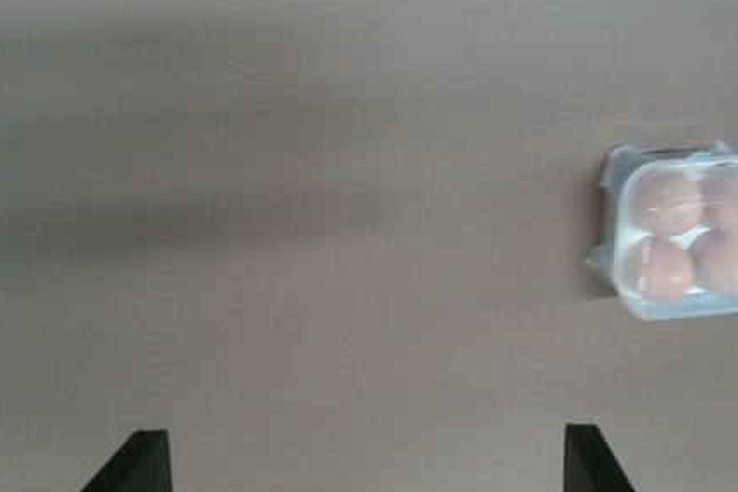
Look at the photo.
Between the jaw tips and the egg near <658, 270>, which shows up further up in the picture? the egg near <658, 270>
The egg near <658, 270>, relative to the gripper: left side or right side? right
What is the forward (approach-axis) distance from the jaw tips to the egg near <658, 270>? approx. 0.261 m
